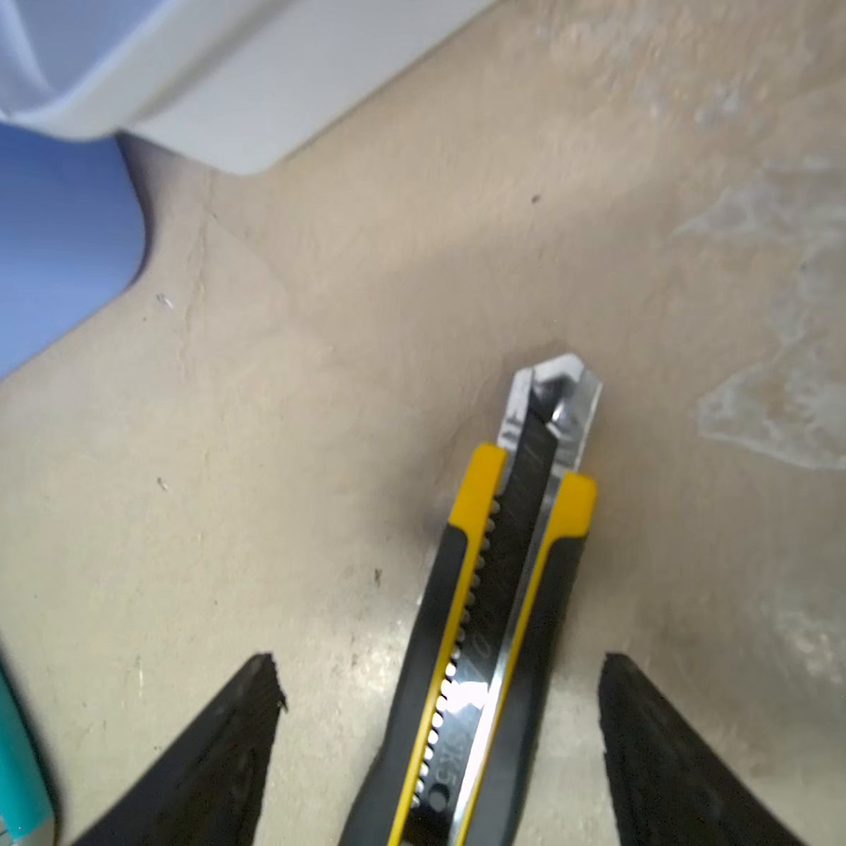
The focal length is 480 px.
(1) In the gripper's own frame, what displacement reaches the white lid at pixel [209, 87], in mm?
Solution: 42 left; 99 up; 45 forward
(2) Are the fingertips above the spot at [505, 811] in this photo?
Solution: yes
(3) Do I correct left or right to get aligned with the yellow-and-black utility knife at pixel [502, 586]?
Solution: right
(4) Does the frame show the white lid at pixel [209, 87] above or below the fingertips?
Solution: above
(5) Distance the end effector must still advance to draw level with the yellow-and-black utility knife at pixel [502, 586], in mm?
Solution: 19
